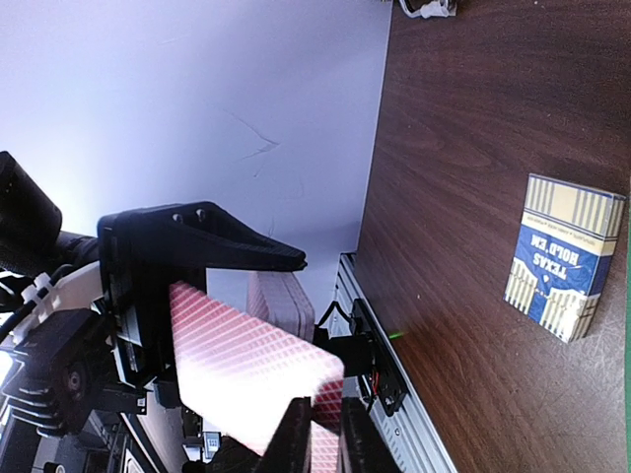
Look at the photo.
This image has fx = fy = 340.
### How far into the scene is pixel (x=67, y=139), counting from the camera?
approx. 43.4 centimetres

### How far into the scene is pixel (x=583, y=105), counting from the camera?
approx. 15.4 centimetres

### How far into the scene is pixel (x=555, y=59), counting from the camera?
approx. 16.8 centimetres

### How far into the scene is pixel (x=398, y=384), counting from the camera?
approx. 38.8 centimetres

